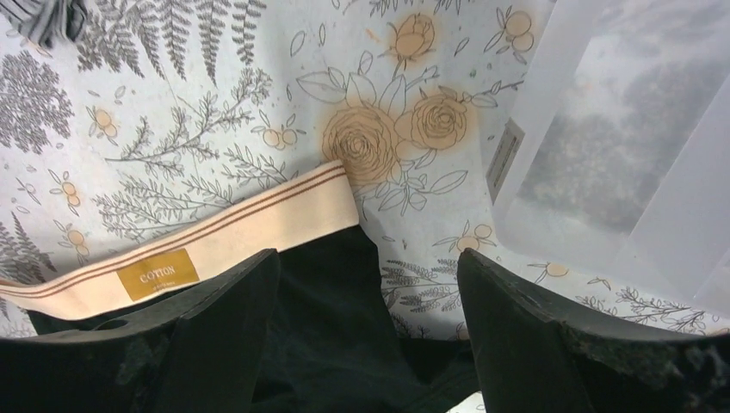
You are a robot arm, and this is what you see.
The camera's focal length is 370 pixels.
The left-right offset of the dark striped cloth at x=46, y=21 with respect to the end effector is 15.9 cm left.
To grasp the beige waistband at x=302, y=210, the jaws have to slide left.
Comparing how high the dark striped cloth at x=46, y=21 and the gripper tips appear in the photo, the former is higher.
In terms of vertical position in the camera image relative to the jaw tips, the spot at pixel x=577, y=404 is further down.
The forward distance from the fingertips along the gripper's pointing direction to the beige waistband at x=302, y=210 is 4.9 cm.
